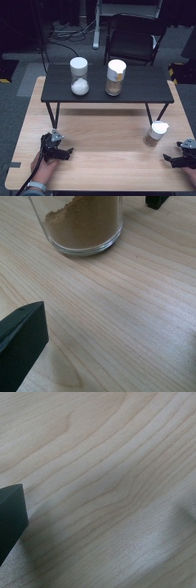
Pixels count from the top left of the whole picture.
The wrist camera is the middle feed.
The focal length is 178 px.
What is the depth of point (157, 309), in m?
0.137
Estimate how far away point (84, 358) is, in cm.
11.8
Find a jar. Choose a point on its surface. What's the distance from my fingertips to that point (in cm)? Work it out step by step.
Where the fingertips would meet: pixel (129, 304), depth ≈ 11.2 cm
Jar: pixel (83, 220), depth ≈ 14.0 cm
Forward = object depth − fingertip depth = 14.0 − 11.2 = 2.8 cm
Right of the fingertips ≈ -3.4 cm
Down from the fingertips ≈ -6.4 cm
Total distance = √(forward² + right² + down²) = √(2.8² + (-3.4)² + (-6.4)²) = 7.8 cm
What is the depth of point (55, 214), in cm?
13.5
